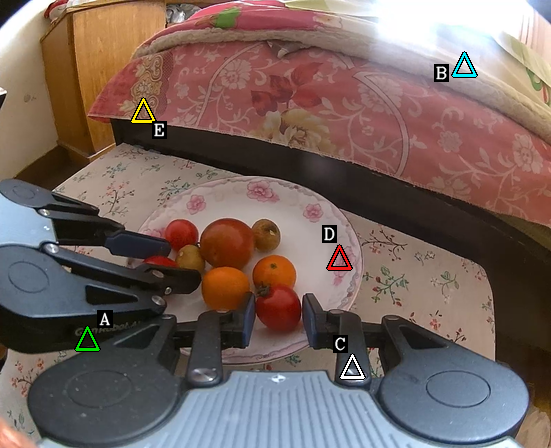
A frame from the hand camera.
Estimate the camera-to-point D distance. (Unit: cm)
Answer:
About 20 cm.
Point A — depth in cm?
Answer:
About 7 cm.
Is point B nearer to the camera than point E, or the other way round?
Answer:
Point B.
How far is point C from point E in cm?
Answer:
About 41 cm.
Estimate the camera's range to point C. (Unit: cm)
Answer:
About 6 cm.
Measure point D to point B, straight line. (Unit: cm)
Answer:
About 22 cm.
